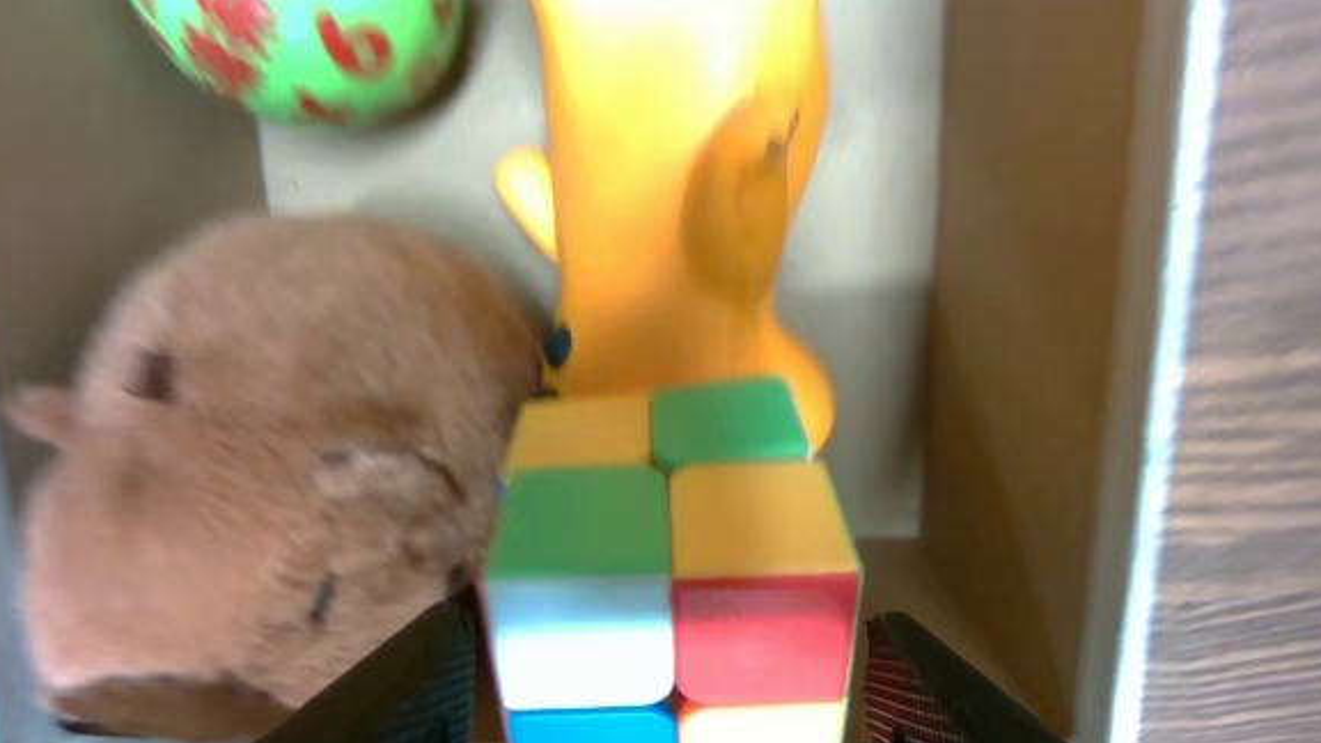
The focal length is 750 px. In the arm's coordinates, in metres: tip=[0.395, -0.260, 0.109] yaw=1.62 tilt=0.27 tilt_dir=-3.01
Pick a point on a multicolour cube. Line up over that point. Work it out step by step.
Multicolour cube: pixel (675, 572)
Spot straight below the gripper: (667, 639)
Error right in the image ≈ 0.001 m
Error up in the image ≈ 0.010 m
Image right, in the arm's axes = (cos(yaw), sin(yaw)) = (cos(1.62), sin(1.62)) = (-0.049, 0.999)
Image up, in the arm's axes = (-sin(yaw), cos(yaw)) = (-0.999, -0.049)
Move = error right * image right + error up * image up = 0.001 * (-0.049, 0.999) + 0.010 * (-0.999, -0.049) = (-0.010, 0.001) m
Target = tip + move = (0.395, -0.260) + (-0.010, 0.001) = (0.385, -0.259) m
Distance to move = sqrt((-0.010)^2 + 0.001^2) = 0.010 m
Lined up already (within 0.02 m)? 0.010 < 0.02, so yes
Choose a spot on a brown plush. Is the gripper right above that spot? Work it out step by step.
Brown plush: pixel (262, 501)
Spot straight below the gripper: (667, 639)
Error right in the image ≈ -0.062 m
Error up in the image ≈ 0.011 m
Image right, in the arm's axes = (cos(yaw), sin(yaw)) = (cos(1.62), sin(1.62)) = (-0.049, 0.999)
Image up, in the arm's axes = (-sin(yaw), cos(yaw)) = (-0.999, -0.049)
Move = error right * image right + error up * image up = -0.062 * (-0.049, 0.999) + 0.011 * (-0.999, -0.049) = (-0.008, -0.062) m
Target = tip + move = (0.395, -0.260) + (-0.008, -0.062) = (0.387, -0.322) m
Distance to move = sqrt((-0.008)^2 + (-0.062)^2) = 0.063 m
Lined up (within 0.02 m)? 0.063 >= 0.02, so no
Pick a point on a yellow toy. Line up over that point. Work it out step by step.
Yellow toy: pixel (654, 202)
Spot straight below the gripper: (667, 639)
Error right in the image ≈ -0.004 m
Error up in the image ≈ 0.057 m
Image right, in the arm's axes = (cos(yaw), sin(yaw)) = (cos(1.62), sin(1.62)) = (-0.049, 0.999)
Image up, in the arm's axes = (-sin(yaw), cos(yaw)) = (-0.999, -0.049)
Move = error right * image right + error up * image up = -0.004 * (-0.049, 0.999) + 0.057 * (-0.999, -0.049) = (-0.057, -0.007) m
Target = tip + move = (0.395, -0.260) + (-0.057, -0.007) = (0.338, -0.267) m
Distance to move = sqrt((-0.057)^2 + (-0.007)^2) = 0.057 m
Lined up already (within 0.02 m)? 0.057 >= 0.02, so no
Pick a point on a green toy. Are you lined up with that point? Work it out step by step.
Green toy: pixel (317, 40)
Spot straight below the gripper: (667, 639)
Error right in the image ≈ -0.069 m
Error up in the image ≈ 0.087 m
Image right, in the arm's axes = (cos(yaw), sin(yaw)) = (cos(1.62), sin(1.62)) = (-0.049, 0.999)
Image up, in the arm's axes = (-sin(yaw), cos(yaw)) = (-0.999, -0.049)
Move = error right * image right + error up * image up = -0.069 * (-0.049, 0.999) + 0.087 * (-0.999, -0.049) = (-0.084, -0.073) m
Target = tip + move = (0.395, -0.260) + (-0.084, -0.073) = (0.311, -0.333) m
Distance to move = sqrt((-0.084)^2 + (-0.073)^2) = 0.111 m
Lined up (within 0.02 m)? 0.111 >= 0.02, so no
